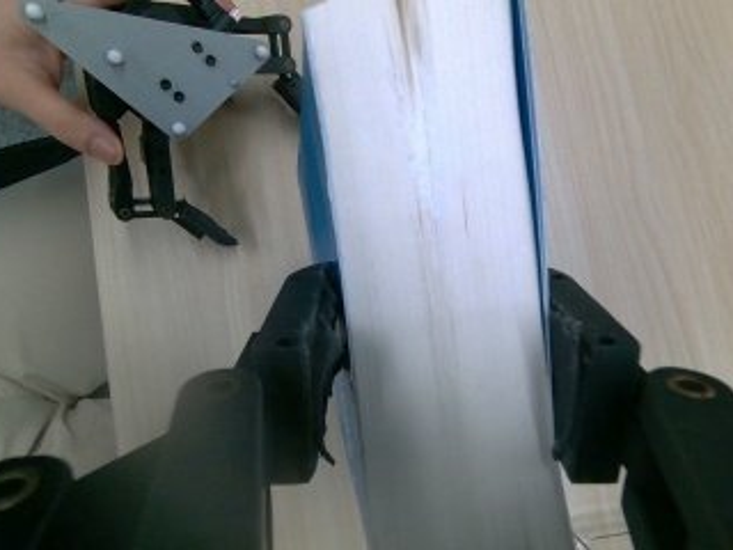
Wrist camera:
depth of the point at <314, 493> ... 309 mm
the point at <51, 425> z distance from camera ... 417 mm
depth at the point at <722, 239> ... 324 mm
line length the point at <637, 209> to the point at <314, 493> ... 280 mm
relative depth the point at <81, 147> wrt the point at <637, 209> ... -81 mm
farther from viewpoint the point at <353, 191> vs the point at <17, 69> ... the point at <17, 69>
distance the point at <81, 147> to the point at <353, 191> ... 216 mm
